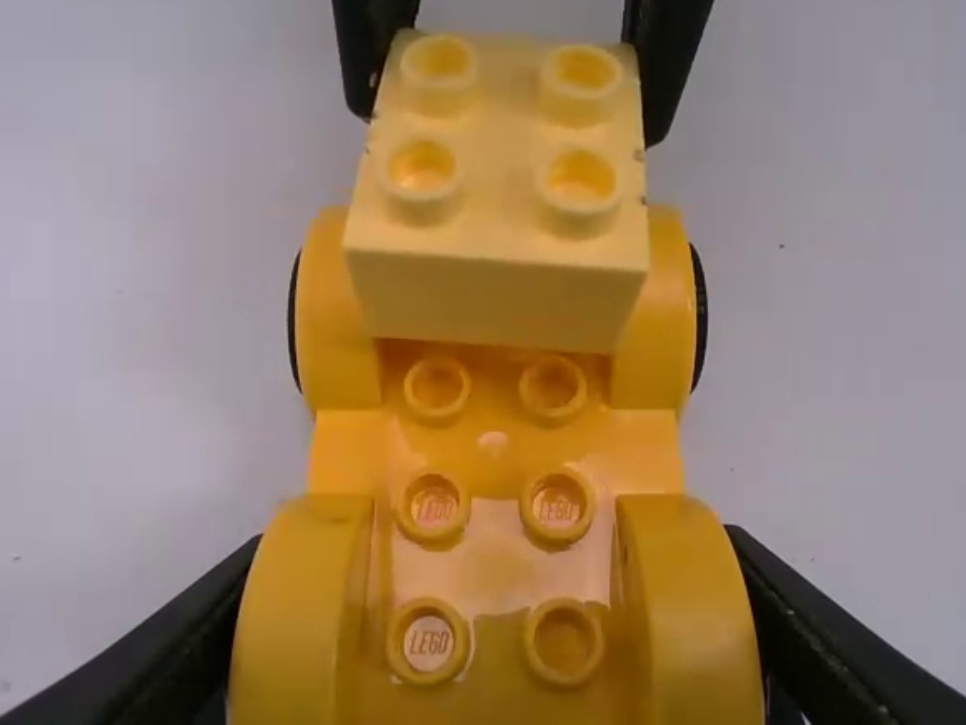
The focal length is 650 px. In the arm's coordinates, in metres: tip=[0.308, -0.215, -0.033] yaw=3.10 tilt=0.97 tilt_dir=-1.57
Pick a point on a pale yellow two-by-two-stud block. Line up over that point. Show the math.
Pale yellow two-by-two-stud block: at (495, 267)
Spot straight below the gripper: (495, 567)
Error right in the picture ≈ 0.003 m
Error up in the picture ≈ 0.023 m
Picture right, in the arm's axes = (cos(yaw), sin(yaw)) = (cos(3.10), sin(3.10)) = (-0.999, 0.042)
Picture up, in the arm's axes = (-sin(yaw), cos(yaw)) = (-0.042, -0.999)
Move = error right · picture right + error up · picture up = 0.003 · (-0.999, 0.042) + 0.023 · (-0.042, -0.999) = (-0.004, -0.023) m
New position = tip + move = (0.308, -0.215) + (-0.004, -0.023) = (0.304, -0.238) m
Length of the move = √((-0.004)² + (-0.023)²) = 0.023 m
Already lined up (within 0.02 m)? 0.023 ≥ 0.02, so no
